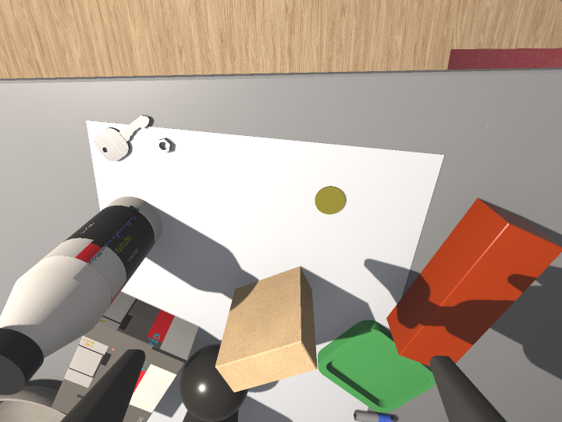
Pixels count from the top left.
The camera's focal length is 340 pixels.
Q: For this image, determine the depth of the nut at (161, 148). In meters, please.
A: It's about 0.263 meters away.
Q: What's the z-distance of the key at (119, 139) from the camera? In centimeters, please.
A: Somewhere near 26.1 centimeters.
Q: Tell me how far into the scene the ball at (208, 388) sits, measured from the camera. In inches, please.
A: It's 11.7 inches away.
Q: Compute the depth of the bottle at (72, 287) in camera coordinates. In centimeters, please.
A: Maybe 18.9 centimeters.
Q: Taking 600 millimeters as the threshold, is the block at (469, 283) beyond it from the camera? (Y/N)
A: N.
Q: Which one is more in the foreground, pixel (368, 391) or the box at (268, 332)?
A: Looks like the box at (268, 332).
